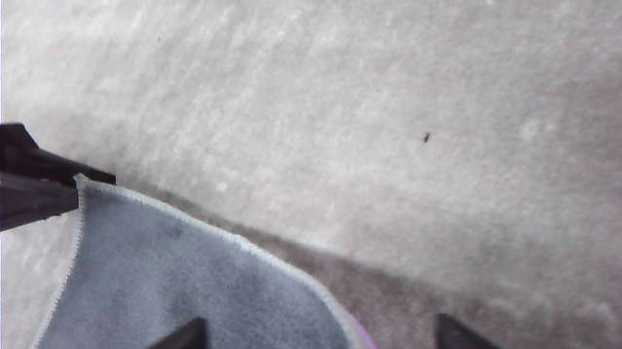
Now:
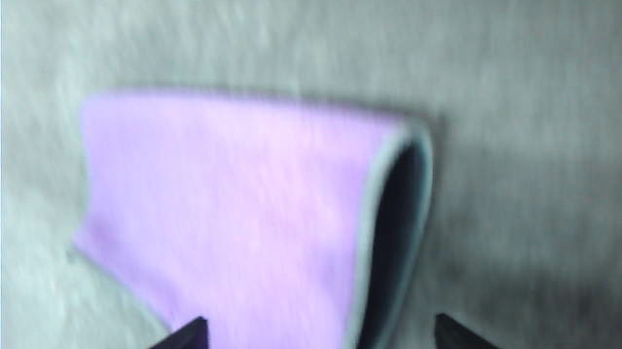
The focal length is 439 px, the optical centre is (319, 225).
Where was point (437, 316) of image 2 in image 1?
on the gripper
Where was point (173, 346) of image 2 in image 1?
on the gripper
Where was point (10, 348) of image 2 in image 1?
out of view
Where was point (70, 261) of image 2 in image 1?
out of view
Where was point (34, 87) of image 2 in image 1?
out of view
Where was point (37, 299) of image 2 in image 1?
out of view
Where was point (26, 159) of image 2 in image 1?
out of view
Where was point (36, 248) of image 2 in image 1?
out of view
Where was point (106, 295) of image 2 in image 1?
out of view
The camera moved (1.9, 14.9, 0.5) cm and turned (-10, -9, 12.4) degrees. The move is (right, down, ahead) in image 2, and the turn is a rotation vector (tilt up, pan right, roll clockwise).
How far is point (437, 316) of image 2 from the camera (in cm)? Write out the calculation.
Same point in image 1: it moves with the camera, so can't triangulate
Depth ≈ 12.5 cm
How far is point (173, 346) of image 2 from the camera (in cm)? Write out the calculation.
Same point in image 1: it moves with the camera, so can't triangulate
Depth ≈ 10.4 cm
